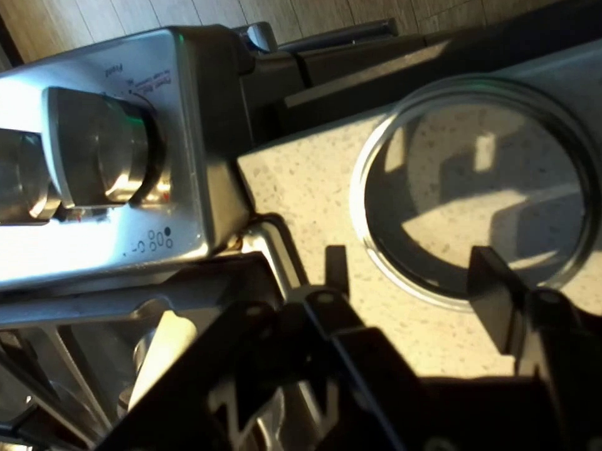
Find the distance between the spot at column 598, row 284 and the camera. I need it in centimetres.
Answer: 16.3 centimetres
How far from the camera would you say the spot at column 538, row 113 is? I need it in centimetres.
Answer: 14.8 centimetres
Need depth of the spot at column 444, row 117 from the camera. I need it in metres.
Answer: 0.165 metres
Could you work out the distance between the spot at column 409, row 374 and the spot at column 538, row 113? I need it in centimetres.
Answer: 10.5 centimetres
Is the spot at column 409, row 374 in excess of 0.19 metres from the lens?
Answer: no
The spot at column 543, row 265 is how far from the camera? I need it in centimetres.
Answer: 16.9 centimetres
